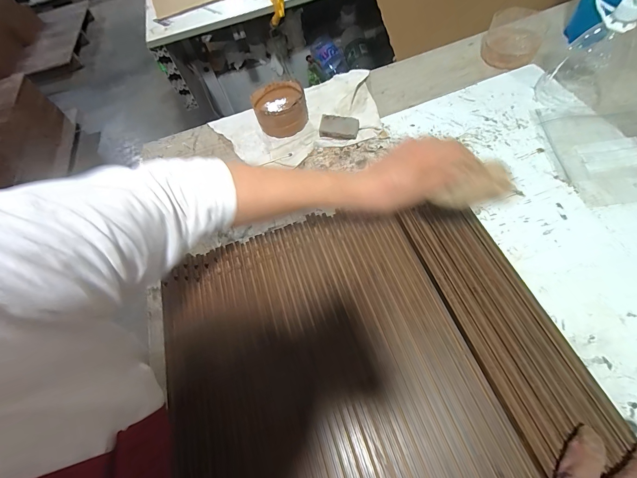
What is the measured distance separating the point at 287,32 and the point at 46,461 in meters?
1.573

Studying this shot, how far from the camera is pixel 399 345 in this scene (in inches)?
13.01

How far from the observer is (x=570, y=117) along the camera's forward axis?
508mm

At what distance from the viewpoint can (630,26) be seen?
0.414 metres

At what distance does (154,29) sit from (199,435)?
47.30 inches

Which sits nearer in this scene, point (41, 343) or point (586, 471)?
point (41, 343)

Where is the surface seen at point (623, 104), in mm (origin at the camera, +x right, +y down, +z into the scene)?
(547, -241, 515)

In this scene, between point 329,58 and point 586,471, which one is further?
point 329,58

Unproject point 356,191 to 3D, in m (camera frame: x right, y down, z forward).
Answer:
(0.041, -0.051, 0.311)

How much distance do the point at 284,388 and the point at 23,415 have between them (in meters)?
0.221

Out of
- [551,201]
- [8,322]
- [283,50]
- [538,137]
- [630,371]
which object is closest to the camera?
[8,322]

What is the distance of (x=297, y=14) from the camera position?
1.262 m

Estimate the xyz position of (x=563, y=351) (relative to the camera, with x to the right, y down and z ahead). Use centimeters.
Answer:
(27.0, 12.4, 31.7)

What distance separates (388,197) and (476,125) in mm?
349

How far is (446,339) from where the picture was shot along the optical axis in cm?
32.9

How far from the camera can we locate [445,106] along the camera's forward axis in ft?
1.844

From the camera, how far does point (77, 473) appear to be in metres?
0.177

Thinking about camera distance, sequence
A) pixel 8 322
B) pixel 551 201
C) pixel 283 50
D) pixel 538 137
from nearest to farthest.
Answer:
1. pixel 8 322
2. pixel 551 201
3. pixel 538 137
4. pixel 283 50

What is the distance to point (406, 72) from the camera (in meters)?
0.628

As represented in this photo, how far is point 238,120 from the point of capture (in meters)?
0.634

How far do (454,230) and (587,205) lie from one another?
0.757 ft

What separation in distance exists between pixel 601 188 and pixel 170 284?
2.182ft

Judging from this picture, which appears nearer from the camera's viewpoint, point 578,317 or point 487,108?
point 578,317
